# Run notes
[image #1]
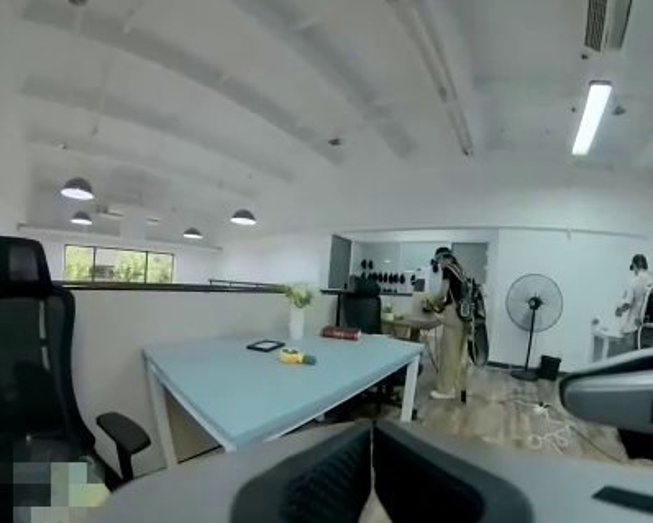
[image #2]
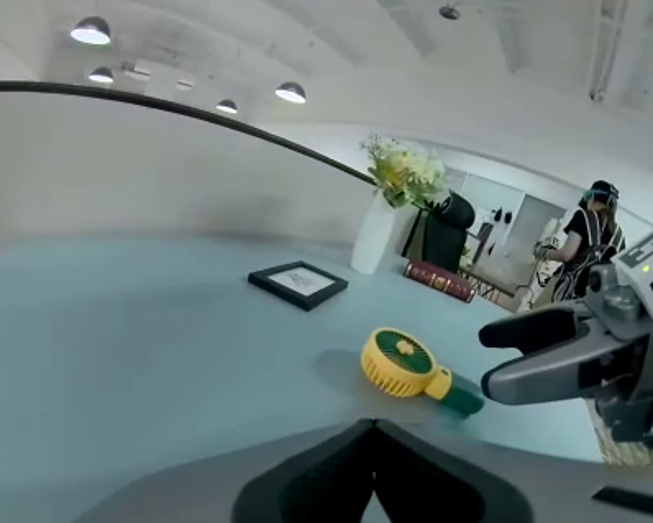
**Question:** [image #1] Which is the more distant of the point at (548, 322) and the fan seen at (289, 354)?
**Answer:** the point at (548, 322)

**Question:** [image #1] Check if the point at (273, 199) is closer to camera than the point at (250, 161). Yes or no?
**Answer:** no

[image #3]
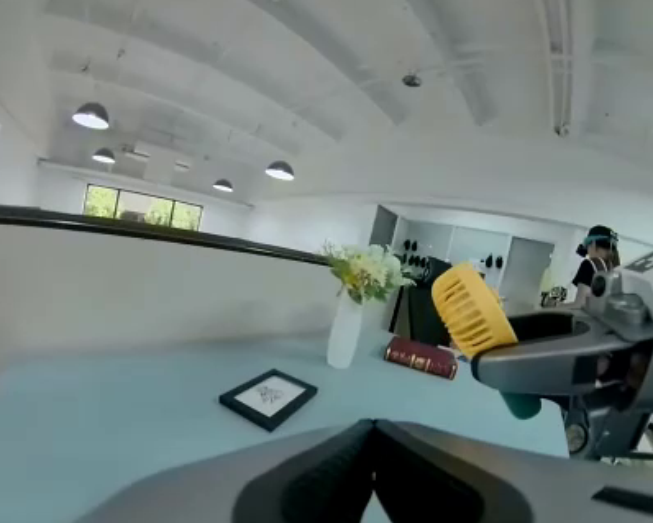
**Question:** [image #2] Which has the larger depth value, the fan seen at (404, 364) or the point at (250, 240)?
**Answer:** the point at (250, 240)

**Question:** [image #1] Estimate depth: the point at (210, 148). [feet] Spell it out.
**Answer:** fourteen feet

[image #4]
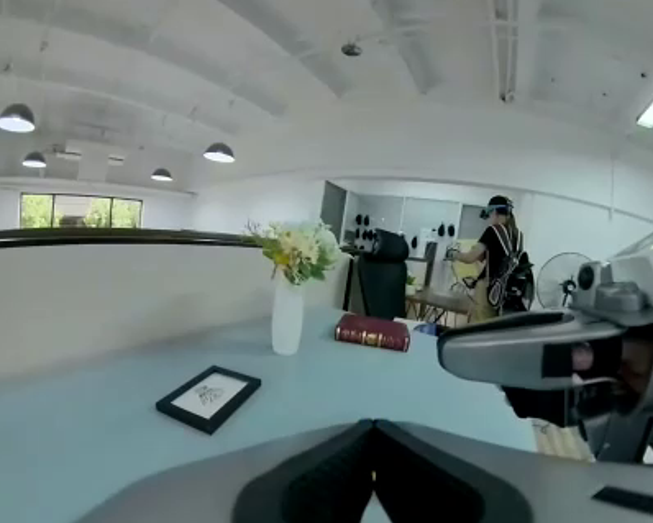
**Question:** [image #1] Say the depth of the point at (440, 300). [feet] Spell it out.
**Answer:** seven feet

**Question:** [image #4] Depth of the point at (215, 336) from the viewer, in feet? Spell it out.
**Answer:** two feet

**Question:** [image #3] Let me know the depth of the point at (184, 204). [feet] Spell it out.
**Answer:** eighteen feet

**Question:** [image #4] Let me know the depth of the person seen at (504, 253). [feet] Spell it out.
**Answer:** four feet

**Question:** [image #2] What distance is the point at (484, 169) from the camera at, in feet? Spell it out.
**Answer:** twelve feet

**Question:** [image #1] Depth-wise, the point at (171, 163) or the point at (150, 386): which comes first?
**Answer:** the point at (150, 386)

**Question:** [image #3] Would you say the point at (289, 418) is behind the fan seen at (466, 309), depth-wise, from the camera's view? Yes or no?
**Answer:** yes

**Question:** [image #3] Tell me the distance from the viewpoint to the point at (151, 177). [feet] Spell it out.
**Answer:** sixteen feet

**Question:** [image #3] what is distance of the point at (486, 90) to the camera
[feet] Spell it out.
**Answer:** eight feet

